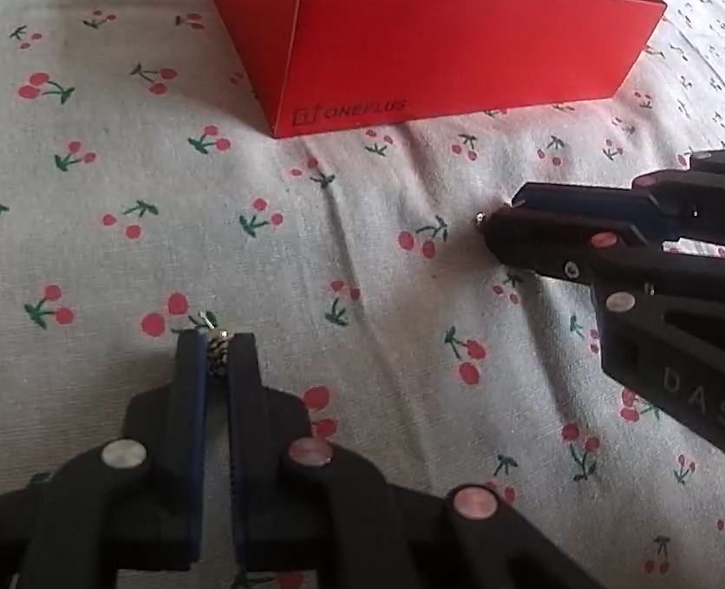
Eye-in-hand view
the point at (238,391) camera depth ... 10 cm.
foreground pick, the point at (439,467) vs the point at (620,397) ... The point at (439,467).
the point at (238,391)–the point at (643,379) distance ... 8 cm.
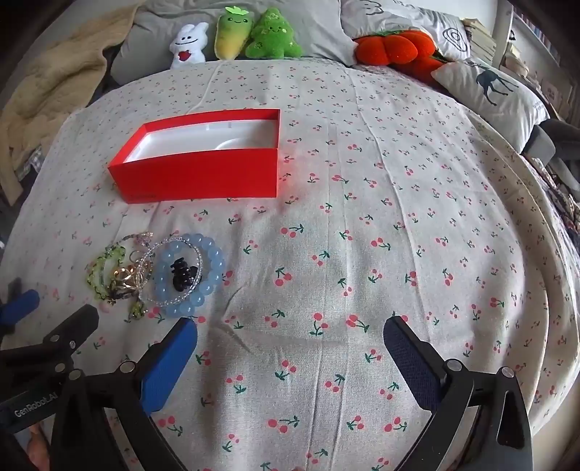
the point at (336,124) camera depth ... 28 cm.
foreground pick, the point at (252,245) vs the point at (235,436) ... The point at (235,436).
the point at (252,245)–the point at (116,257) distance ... 14 cm.
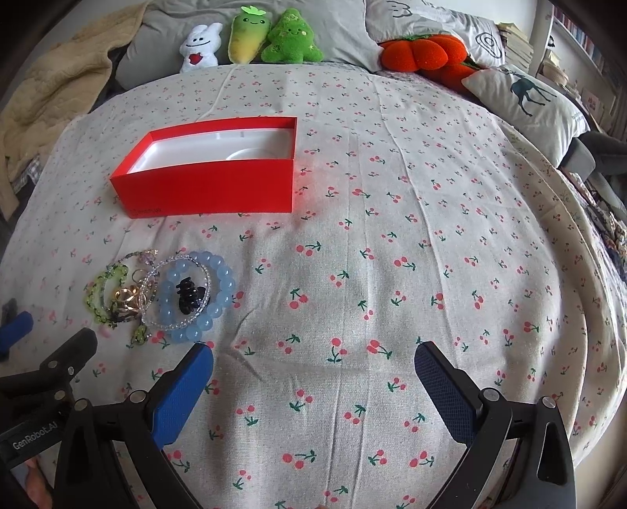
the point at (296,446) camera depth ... 11 cm.
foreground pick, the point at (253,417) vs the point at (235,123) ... The point at (253,417).
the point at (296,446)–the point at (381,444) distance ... 5 cm.
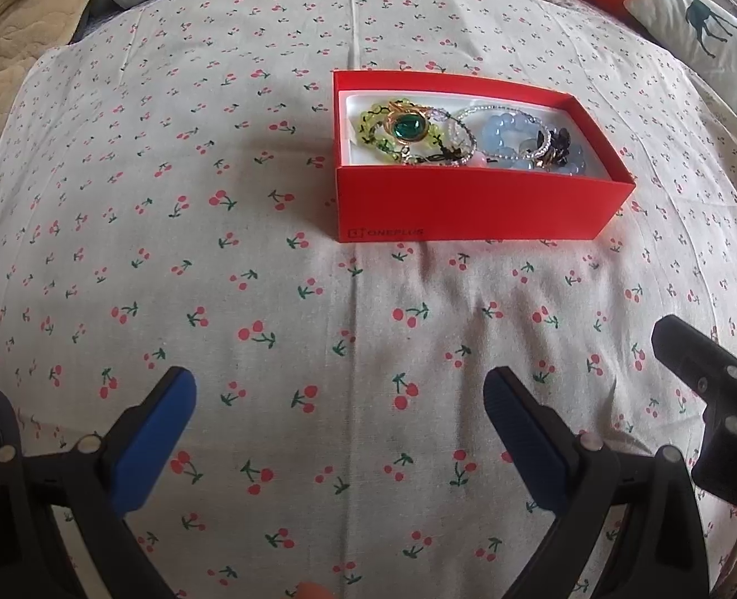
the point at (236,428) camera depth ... 14 cm.
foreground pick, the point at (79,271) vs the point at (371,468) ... The point at (371,468).
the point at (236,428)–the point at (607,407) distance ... 19 cm.
